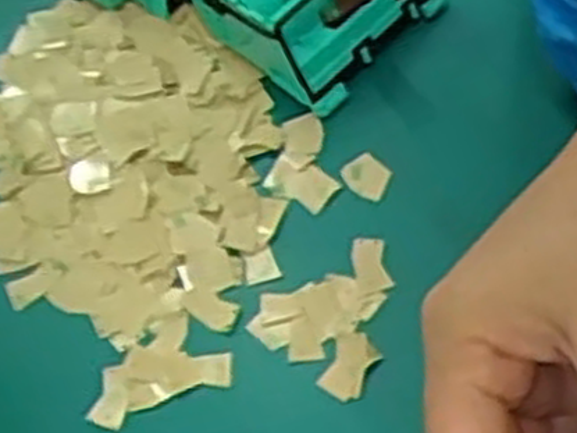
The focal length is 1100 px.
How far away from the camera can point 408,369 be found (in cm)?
34.5

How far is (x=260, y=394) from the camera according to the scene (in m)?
0.35

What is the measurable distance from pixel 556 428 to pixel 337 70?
0.15m

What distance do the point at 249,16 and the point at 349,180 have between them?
2.57 inches

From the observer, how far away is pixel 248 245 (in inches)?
14.66

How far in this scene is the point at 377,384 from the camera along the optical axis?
34.5cm

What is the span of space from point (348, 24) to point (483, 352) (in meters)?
0.16

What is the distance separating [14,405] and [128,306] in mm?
46

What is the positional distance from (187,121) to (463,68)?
0.10 meters

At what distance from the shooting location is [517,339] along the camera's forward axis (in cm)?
27.1

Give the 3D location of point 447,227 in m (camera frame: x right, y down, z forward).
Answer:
(0.054, 0.004, 0.374)

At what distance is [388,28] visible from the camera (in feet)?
1.31

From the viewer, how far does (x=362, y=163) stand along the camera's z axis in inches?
15.09

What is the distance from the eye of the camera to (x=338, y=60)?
0.39 m

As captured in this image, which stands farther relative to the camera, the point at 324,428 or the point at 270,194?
the point at 270,194

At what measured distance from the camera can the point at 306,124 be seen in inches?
15.48

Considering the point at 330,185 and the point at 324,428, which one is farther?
the point at 330,185

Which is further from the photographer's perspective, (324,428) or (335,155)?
(335,155)

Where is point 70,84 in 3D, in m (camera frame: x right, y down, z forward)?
(-0.078, -0.048, 0.410)

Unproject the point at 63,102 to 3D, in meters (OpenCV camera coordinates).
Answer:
(-0.080, -0.041, 0.406)

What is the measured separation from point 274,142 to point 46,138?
0.08m
